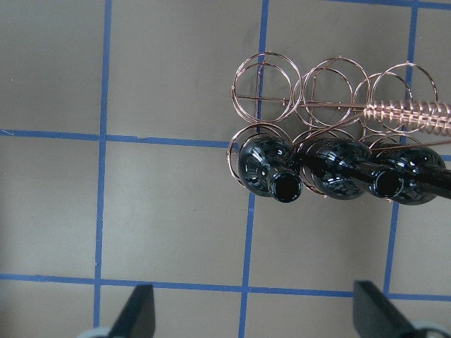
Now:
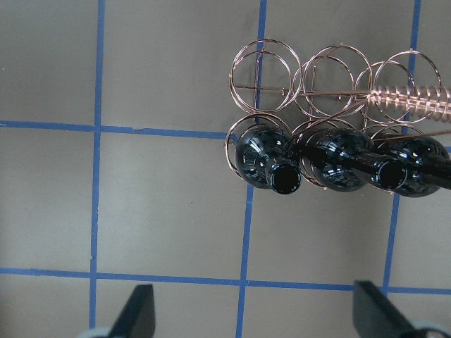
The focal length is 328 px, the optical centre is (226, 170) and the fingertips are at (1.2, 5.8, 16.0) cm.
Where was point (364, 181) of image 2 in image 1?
[363, 189]
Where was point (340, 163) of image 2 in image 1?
[339, 172]
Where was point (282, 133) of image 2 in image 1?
[283, 143]
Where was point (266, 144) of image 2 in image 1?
[268, 154]
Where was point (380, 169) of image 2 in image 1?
[377, 178]
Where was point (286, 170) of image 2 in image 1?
[287, 179]
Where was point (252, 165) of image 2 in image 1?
[254, 174]
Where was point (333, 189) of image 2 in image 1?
[333, 197]
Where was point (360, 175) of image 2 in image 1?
[358, 184]
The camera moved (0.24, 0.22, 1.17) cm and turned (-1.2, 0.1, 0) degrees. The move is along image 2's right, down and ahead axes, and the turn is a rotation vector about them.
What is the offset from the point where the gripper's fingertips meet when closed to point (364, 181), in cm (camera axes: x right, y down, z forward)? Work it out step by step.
Same point in image 1: (363, 189)
Lens distortion: small
With the camera's turn undone = (363, 189) rotated by (1.2, -0.1, 0) degrees = (362, 182)
Shift in x = 362 - 364 = -2 px, too small to triangulate
Depth by eye ~ 28.9 cm
Right of the camera = (x - centre x) * depth / focal length = (364 - 226) * 28.9 / 328 = 12.2 cm
Down from the camera = (y - centre y) * depth / focal length = (181 - 170) * 28.9 / 328 = 1.0 cm
From the fingertips = (right, down, depth) - fingertips = (12.2, 1.0, 28.9) - (1.2, 5.8, 16.0) = (11.0, -4.8, 12.9) cm
Between the fingers? no
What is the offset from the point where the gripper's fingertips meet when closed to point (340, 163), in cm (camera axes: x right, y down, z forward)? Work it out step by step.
Same point in image 1: (339, 172)
Lens distortion: small
With the camera's turn undone = (339, 172) rotated by (1.2, -0.1, 0) degrees = (338, 165)
Shift in x = 338 - 340 = -2 px, too small to triangulate
Depth by eye ~ 33.5 cm
Right of the camera = (x - centre x) * depth / focal length = (340 - 226) * 33.5 / 328 = 11.6 cm
Down from the camera = (y - centre y) * depth / focal length = (163 - 170) * 33.5 / 328 = -0.7 cm
From the fingertips = (right, down, depth) - fingertips = (11.6, -0.7, 33.5) - (1.2, 5.8, 16.0) = (10.4, -6.5, 17.5) cm
Between the fingers? no
